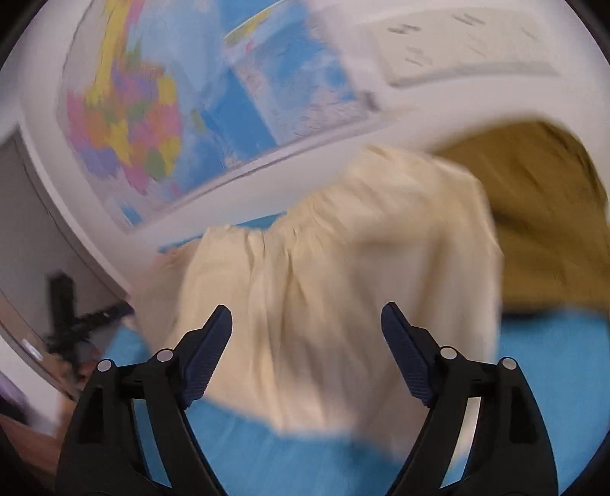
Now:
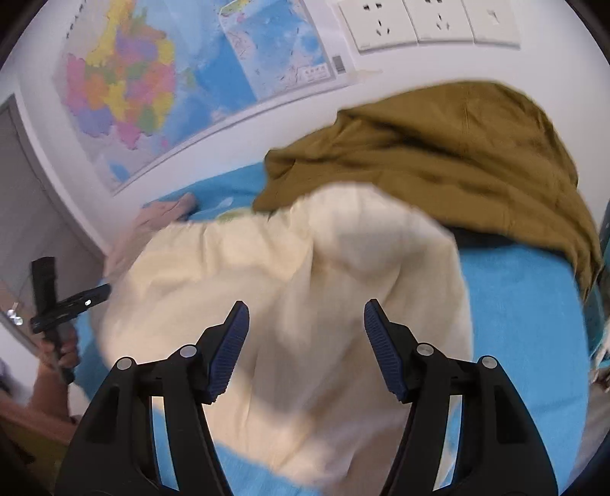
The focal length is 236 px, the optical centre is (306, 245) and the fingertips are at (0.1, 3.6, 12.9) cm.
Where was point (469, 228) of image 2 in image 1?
[521, 310]
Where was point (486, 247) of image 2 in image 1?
[534, 320]
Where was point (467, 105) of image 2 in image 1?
[519, 157]
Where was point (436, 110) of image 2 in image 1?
[489, 166]
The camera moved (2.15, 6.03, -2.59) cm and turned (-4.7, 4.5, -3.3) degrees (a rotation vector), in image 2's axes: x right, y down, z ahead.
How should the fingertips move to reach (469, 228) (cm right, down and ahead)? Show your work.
Same point in image 1: (521, 310)
Lens distortion: too large to triangulate
Depth by eye ~ 16.6 cm
Right of the camera ~ 14.0 cm
Down from the camera ~ -1.4 cm
Offset = (right, down, depth) - fingertips = (14.0, -1.4, 16.6) - (0.1, 3.6, 12.9) = (13.9, -5.0, 3.7) cm
Is that point where the fingertips would close? no
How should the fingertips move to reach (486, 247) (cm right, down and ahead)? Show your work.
Same point in image 1: (534, 320)
Lens distortion: too large to triangulate
Depth by eye ~ 16.2 cm
Right of the camera ~ 15.8 cm
Down from the camera ~ 0.2 cm
Offset = (right, down, depth) - fingertips = (15.8, 0.2, 16.2) - (0.1, 3.6, 12.9) = (15.7, -3.4, 3.3) cm
Is that point where the fingertips would close? no
